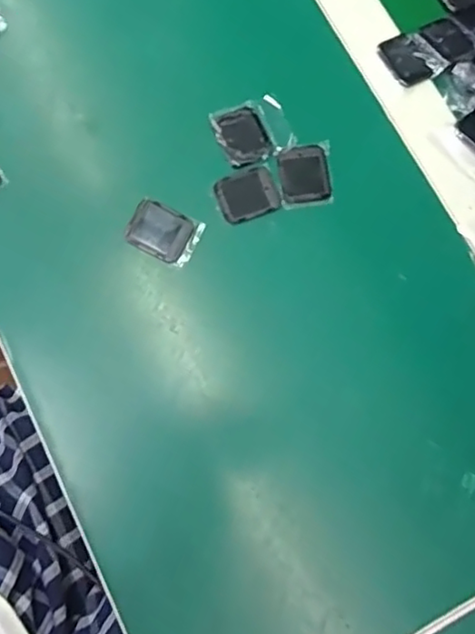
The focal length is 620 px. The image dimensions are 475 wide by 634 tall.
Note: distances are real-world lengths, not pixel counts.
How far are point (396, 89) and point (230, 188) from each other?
0.142m

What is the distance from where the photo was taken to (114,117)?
1.001 m

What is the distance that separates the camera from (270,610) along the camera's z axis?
0.583 metres

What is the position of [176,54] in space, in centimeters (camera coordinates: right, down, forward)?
(-9.4, -40.4, 92.0)

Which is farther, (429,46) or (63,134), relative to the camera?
(63,134)

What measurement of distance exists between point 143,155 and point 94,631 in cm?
71.5

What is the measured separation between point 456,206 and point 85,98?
757mm

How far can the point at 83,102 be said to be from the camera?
99.9 centimetres

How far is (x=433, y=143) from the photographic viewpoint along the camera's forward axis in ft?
1.408

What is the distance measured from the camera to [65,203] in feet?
3.513

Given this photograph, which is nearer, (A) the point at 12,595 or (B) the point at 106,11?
(A) the point at 12,595

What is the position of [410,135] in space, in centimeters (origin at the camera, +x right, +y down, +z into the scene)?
(12.2, -12.8, 43.2)

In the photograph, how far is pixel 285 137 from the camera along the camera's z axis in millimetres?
422

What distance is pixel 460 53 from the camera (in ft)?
1.422

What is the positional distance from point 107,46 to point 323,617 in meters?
0.823

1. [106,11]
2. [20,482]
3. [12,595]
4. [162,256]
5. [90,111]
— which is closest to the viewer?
[162,256]

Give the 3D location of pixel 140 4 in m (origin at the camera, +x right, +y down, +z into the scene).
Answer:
(-0.144, -0.462, 0.876)

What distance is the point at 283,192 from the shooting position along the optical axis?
0.415m

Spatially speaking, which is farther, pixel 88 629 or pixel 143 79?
pixel 143 79

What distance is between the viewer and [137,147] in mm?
993

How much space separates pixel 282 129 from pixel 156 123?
1.945 ft

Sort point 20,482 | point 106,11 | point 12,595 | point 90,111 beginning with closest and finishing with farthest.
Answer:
point 12,595 → point 20,482 → point 106,11 → point 90,111

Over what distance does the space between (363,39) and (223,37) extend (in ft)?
1.636
